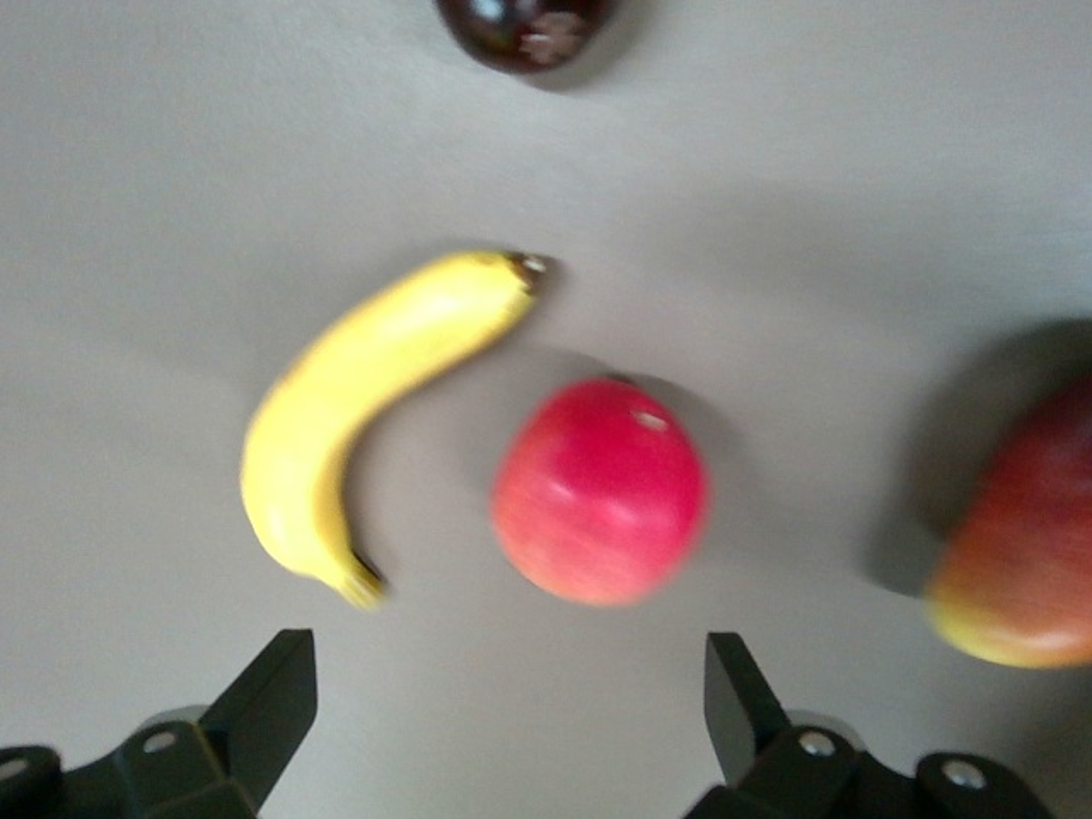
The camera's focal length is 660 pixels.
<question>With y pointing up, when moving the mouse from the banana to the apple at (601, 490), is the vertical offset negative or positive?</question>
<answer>Negative.</answer>
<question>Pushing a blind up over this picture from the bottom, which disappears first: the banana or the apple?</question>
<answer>The apple.</answer>
